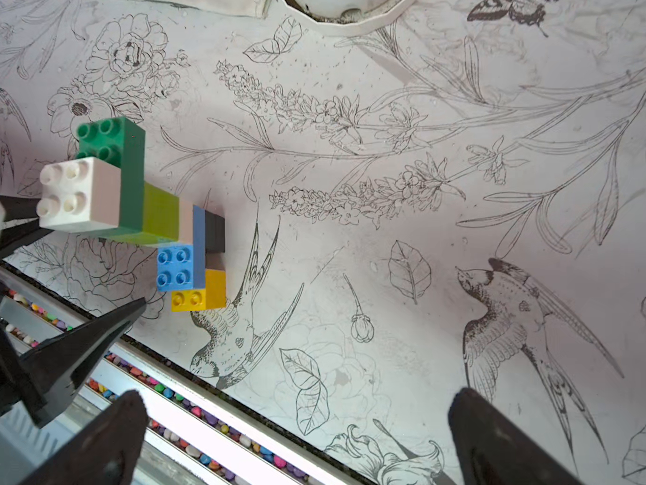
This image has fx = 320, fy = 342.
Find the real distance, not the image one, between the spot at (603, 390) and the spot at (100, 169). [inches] Approximately 14.0in
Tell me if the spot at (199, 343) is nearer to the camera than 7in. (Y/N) N
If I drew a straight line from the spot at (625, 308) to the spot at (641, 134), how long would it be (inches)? Approximately 5.0in
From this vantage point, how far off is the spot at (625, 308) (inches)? Approximately 9.9in
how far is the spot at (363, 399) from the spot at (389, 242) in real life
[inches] Approximately 4.8in
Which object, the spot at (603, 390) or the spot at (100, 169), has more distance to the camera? The spot at (603, 390)
